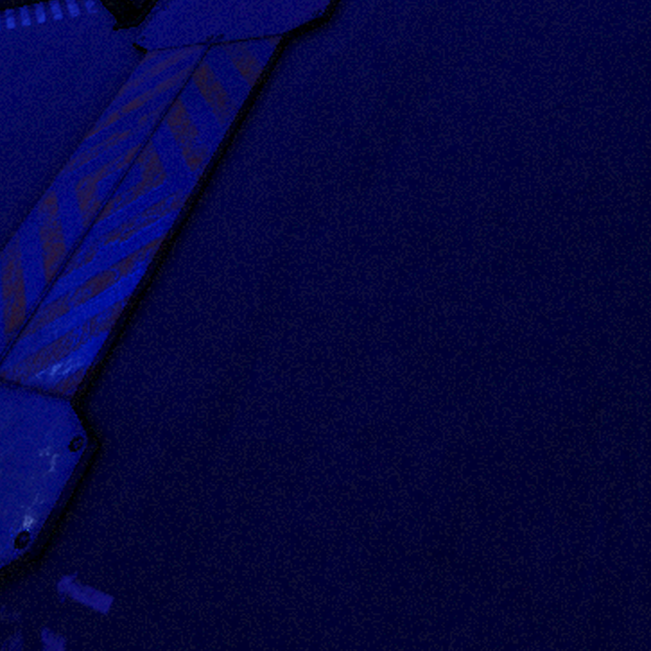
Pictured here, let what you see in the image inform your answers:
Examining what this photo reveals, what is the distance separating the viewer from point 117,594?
4.27ft

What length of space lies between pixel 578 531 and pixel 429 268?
709 mm

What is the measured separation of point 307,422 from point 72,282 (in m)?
1.05

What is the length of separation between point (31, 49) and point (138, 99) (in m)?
1.38

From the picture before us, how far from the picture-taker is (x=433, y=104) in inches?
72.1

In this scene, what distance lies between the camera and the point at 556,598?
1.01 metres

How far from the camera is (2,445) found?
1628mm

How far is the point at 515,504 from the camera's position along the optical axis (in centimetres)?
111

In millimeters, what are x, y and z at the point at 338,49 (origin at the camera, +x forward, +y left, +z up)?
(2199, -47, 1070)

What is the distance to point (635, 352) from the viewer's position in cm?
119

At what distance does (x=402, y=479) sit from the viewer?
1217 millimetres

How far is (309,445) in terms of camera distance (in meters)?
1.33

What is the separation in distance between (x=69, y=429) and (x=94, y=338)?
0.30 m

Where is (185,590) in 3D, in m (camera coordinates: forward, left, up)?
(1.25, 0.30, -0.57)

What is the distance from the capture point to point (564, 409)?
1.18 metres

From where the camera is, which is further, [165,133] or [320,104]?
[165,133]

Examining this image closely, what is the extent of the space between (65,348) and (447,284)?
3.81ft

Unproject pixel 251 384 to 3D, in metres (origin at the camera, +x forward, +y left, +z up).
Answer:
(1.48, 0.19, -0.15)

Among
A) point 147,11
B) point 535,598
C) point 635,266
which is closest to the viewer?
point 535,598

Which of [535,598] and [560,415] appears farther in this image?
[560,415]

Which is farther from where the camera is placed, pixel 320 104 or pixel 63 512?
pixel 320 104

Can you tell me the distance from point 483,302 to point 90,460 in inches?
42.8

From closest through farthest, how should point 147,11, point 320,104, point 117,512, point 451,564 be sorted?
point 451,564, point 117,512, point 320,104, point 147,11
